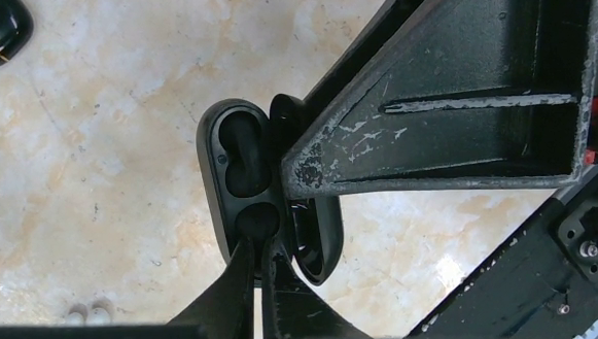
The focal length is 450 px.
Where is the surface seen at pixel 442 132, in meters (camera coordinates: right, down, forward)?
(0.041, -0.011, 0.133)

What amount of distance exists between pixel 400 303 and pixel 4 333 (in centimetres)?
34.4

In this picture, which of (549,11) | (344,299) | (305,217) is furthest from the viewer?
(344,299)

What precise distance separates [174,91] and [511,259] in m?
0.293

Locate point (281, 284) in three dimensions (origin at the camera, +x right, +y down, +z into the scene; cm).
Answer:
(-0.4, 2.6, 10.1)

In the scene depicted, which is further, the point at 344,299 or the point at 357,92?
the point at 344,299

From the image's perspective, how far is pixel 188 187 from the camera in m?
0.290

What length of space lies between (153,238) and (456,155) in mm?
213

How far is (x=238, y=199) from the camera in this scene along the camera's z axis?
0.147 m

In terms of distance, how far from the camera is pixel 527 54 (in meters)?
0.130

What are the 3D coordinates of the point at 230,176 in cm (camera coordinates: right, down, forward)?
(-2.3, 0.2, 14.6)

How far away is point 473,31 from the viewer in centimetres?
12.6

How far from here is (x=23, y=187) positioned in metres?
0.259

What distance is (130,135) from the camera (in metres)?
0.275

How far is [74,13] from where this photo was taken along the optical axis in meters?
0.259

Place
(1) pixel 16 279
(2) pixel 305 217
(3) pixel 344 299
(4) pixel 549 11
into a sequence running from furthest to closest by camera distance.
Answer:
(3) pixel 344 299 > (1) pixel 16 279 > (2) pixel 305 217 > (4) pixel 549 11

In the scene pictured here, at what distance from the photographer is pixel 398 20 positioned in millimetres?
150

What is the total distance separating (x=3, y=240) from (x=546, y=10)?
0.968ft

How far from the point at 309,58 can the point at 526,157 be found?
7.59 inches

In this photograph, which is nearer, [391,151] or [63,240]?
[391,151]

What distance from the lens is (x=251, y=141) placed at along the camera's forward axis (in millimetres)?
145

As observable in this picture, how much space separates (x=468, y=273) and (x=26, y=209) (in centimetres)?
32.6
